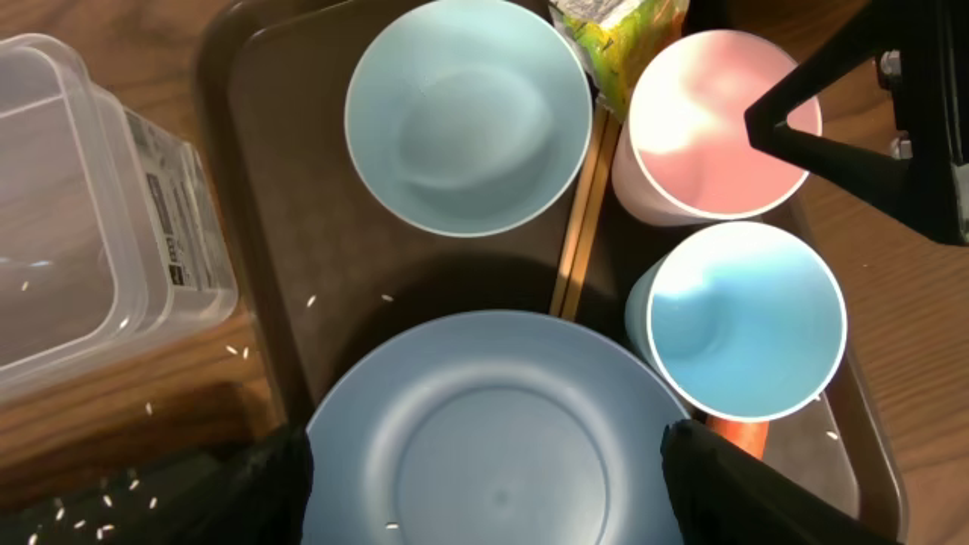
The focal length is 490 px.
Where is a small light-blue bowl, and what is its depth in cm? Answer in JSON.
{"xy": [465, 112], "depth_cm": 28.2}
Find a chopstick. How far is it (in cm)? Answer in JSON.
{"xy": [577, 227], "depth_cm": 27.4}
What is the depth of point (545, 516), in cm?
26.3
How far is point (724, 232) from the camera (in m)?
0.196
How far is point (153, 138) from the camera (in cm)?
24.4
